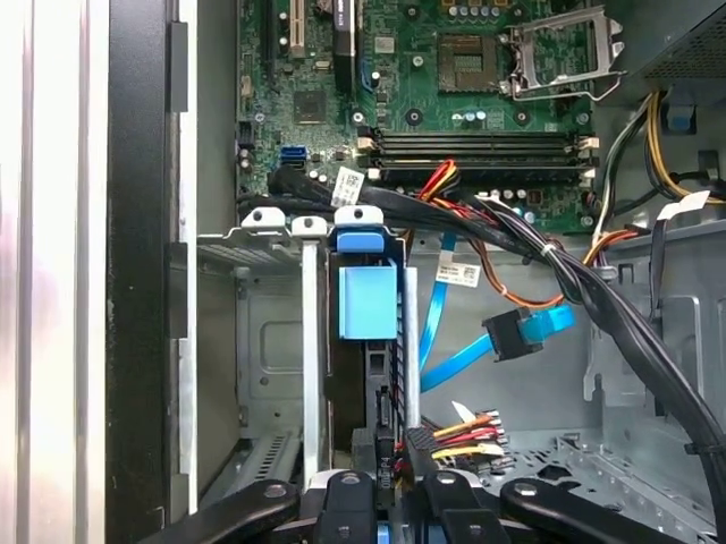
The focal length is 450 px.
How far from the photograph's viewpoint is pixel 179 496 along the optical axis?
0.480ft

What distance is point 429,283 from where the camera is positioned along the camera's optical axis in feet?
1.039

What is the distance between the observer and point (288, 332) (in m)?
0.314

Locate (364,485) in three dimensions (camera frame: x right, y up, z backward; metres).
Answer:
(0.001, -0.050, -0.108)

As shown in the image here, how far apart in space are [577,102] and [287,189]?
0.213 metres

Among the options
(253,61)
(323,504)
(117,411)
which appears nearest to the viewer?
(323,504)

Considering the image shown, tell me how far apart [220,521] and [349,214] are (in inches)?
4.10

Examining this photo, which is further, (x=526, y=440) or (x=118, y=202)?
(x=526, y=440)

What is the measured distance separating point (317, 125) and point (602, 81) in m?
0.191

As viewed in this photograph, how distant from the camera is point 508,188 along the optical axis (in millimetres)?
304

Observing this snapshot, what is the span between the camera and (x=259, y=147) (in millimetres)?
304

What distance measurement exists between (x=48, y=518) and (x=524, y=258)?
0.362 metres

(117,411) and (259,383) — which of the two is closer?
(117,411)

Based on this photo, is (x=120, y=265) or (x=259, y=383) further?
(x=259, y=383)

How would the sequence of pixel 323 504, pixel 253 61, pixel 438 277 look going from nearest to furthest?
pixel 323 504 → pixel 438 277 → pixel 253 61

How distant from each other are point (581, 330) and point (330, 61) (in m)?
0.259

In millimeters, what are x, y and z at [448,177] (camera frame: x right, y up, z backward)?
(48, 54, -244)

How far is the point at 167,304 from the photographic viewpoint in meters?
0.146

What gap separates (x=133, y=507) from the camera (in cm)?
14.0

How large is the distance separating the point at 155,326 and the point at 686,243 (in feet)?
0.806

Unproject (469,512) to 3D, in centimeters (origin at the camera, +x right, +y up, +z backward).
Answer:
(2.2, -4.8, -9.1)

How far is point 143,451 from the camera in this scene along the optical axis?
0.463 ft

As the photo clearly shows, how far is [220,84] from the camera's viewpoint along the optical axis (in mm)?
262
